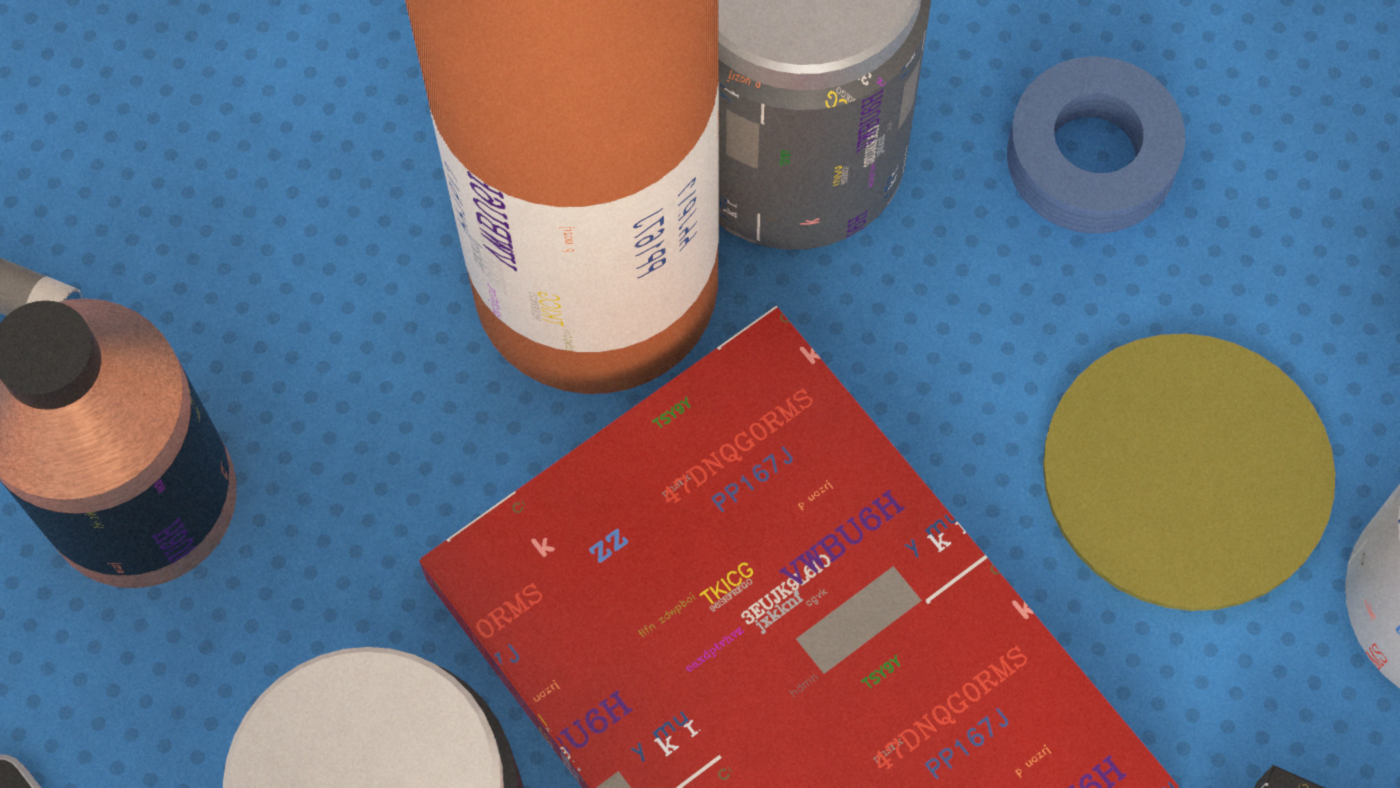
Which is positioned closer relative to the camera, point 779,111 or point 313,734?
point 313,734

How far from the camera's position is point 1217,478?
2.868ft

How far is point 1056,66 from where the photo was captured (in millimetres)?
915

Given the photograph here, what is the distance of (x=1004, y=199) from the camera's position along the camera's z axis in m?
0.92

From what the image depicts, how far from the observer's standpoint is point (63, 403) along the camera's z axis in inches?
29.70

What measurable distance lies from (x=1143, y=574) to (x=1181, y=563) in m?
0.01

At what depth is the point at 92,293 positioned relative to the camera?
90.6cm

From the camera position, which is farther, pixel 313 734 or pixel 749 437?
pixel 749 437

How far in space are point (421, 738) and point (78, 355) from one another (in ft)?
0.50

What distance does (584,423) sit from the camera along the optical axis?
2.911 feet

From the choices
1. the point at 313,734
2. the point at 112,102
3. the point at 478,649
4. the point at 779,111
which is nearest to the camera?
the point at 313,734

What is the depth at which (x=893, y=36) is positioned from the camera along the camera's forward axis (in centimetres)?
79.1

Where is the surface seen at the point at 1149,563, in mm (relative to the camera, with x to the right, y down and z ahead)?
(153, 58, 863)

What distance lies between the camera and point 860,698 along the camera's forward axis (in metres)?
0.83

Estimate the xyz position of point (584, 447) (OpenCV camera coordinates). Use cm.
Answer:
(-3.9, 1.8, 85.7)

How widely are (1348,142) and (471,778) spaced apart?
0.41 meters

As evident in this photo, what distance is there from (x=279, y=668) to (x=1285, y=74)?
0.42 meters
